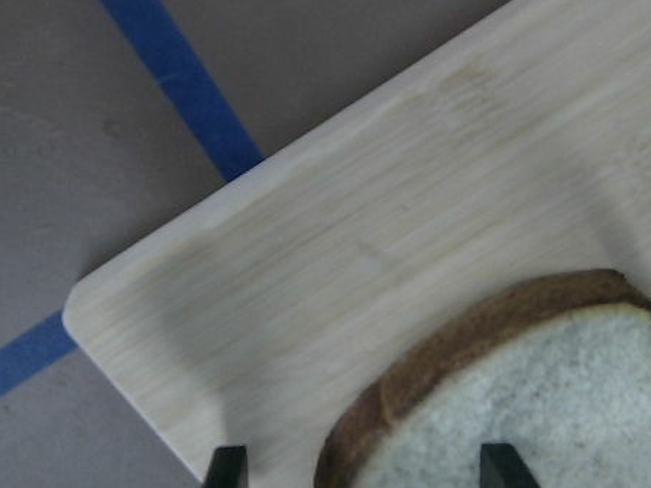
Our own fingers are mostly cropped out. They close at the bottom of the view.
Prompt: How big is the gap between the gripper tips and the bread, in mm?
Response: around 55 millimetres

